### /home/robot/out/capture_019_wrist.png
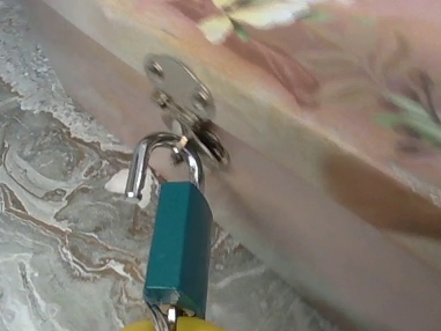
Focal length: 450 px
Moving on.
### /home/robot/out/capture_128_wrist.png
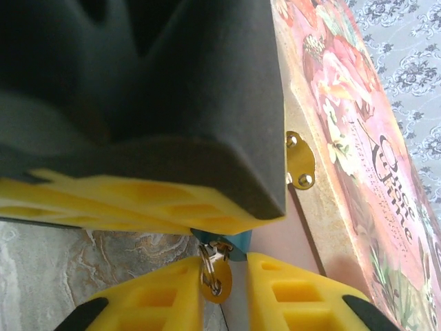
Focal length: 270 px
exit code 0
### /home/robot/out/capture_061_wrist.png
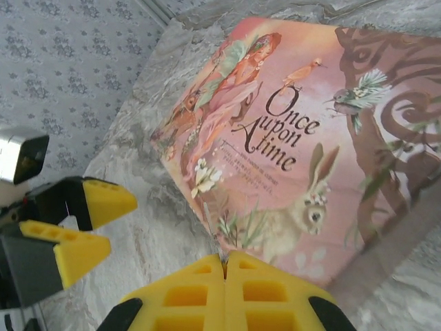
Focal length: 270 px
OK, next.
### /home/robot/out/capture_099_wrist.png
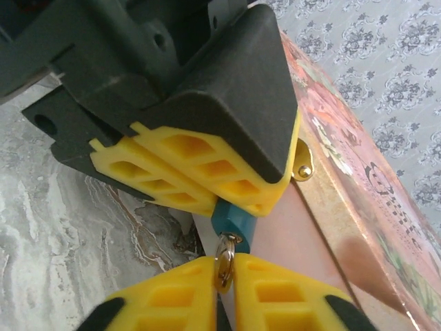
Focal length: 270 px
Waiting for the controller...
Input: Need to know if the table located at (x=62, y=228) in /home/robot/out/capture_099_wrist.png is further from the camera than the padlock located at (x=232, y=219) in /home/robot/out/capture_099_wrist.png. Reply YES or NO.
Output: YES
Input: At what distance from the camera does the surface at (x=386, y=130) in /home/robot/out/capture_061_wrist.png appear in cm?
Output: 14.4 cm, roughly.
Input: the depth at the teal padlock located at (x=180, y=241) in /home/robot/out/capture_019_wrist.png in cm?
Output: I'd say 8.6 cm.
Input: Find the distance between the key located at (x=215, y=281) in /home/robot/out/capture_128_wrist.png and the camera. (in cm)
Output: About 8.2 cm.
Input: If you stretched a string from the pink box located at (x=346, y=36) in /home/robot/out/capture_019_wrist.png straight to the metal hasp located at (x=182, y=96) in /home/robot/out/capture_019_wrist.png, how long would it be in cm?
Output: It comes to 3.9 cm.
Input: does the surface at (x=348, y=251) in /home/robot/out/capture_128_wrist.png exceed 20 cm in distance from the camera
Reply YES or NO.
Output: NO
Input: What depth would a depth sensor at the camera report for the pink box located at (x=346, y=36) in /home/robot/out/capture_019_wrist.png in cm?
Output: 9.6 cm, roughly.
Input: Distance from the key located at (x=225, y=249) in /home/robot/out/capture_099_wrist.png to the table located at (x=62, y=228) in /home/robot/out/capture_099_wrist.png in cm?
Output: Just about 10.1 cm.
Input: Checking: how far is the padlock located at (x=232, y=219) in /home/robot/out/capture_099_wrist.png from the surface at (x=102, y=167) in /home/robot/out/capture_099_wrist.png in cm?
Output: They're about 4.3 cm apart.
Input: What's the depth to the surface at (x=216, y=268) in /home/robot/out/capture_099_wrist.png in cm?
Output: Close to 8.4 cm.
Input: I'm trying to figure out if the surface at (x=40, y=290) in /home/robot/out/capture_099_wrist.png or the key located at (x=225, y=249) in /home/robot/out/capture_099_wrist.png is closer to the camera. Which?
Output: Should be the key located at (x=225, y=249) in /home/robot/out/capture_099_wrist.png.
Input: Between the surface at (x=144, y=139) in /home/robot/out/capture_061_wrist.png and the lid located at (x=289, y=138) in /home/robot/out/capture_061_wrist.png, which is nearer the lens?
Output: The lid located at (x=289, y=138) in /home/robot/out/capture_061_wrist.png is nearer the lens.
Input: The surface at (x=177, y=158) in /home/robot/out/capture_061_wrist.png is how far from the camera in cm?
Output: Close to 25.8 cm.
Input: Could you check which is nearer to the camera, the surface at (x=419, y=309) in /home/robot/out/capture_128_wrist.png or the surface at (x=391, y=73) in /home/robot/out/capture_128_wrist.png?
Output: It looks like the surface at (x=419, y=309) in /home/robot/out/capture_128_wrist.png is nearer.
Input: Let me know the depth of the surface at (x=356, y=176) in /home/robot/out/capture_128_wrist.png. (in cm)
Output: 11.5 cm, roughly.
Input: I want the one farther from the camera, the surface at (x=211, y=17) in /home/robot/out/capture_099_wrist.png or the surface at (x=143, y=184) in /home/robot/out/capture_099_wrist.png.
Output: The surface at (x=143, y=184) in /home/robot/out/capture_099_wrist.png.
